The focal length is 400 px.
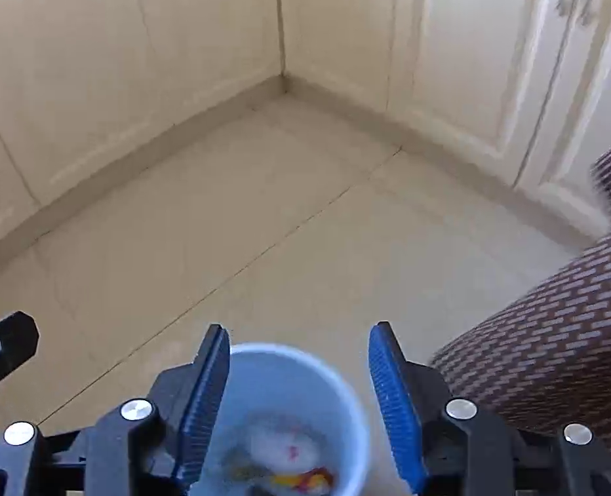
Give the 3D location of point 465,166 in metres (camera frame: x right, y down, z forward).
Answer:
(0.409, -0.206, 0.963)

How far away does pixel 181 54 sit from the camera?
92.7cm

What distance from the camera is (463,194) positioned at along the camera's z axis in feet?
3.20

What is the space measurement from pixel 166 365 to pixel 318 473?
0.34m

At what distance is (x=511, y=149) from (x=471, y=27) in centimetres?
28.8

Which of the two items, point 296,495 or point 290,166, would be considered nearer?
point 296,495

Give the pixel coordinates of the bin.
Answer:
(349, 449)

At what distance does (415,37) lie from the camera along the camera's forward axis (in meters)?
0.82

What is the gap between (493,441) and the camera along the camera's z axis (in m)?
0.06

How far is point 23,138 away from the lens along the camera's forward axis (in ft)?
2.41

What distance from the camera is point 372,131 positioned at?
1145mm

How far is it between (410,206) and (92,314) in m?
0.77

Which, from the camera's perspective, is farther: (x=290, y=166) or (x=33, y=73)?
(x=290, y=166)

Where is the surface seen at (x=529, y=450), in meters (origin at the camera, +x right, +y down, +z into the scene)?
(0.044, 0.040, 0.063)

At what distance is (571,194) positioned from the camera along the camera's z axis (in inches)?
29.76

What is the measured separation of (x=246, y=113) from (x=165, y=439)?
1256mm

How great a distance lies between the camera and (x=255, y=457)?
22.39 inches

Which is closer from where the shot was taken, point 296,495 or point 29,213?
point 296,495
